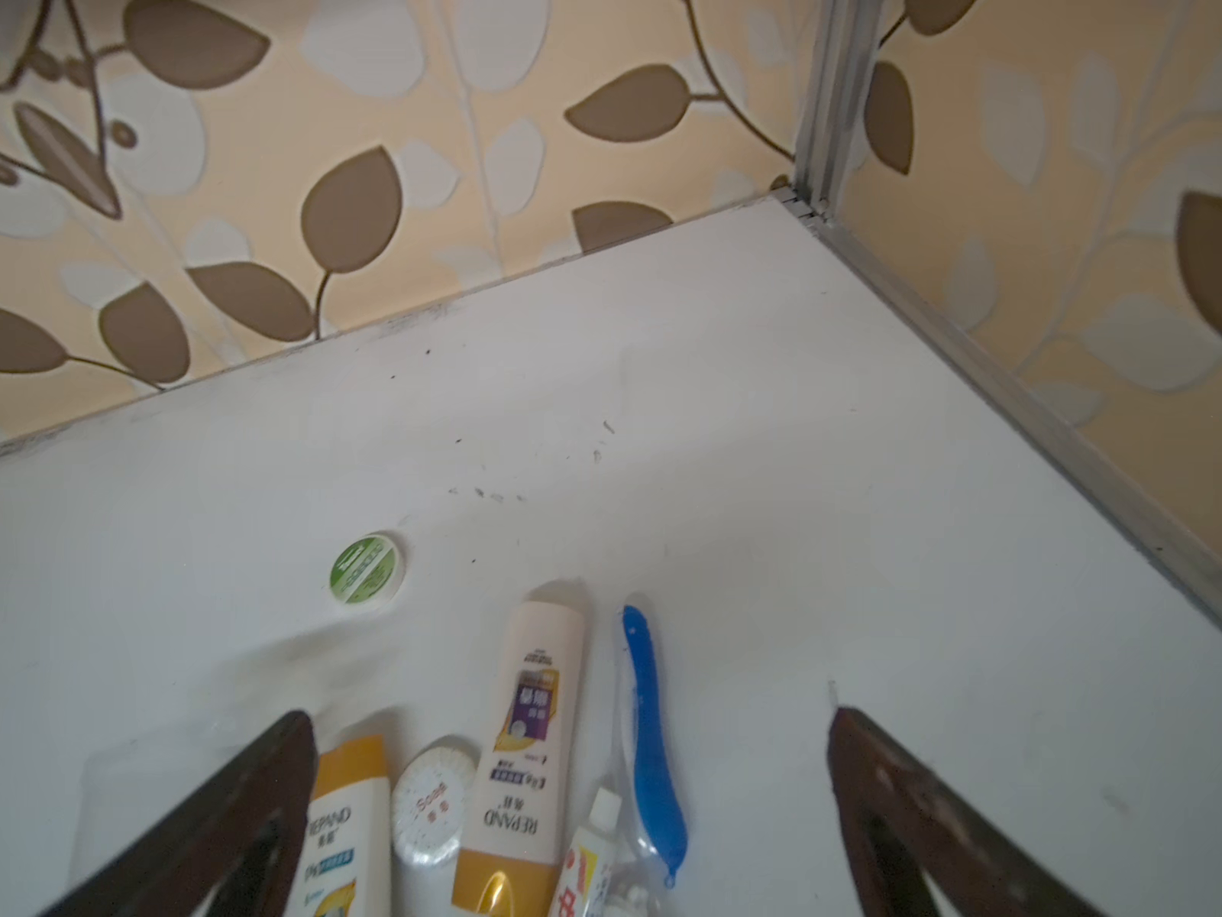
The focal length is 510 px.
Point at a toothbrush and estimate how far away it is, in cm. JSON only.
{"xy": [649, 738], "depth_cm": 24.7}
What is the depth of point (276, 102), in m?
0.40
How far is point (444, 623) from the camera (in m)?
0.30
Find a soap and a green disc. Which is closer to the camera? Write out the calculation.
Soap: pixel (433, 801), depth: about 25.0 cm
Green disc: pixel (366, 568), depth: about 33.3 cm
Compare the depths: 25.0 < 33.3
Closer to the camera: soap
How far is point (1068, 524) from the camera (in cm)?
27.5
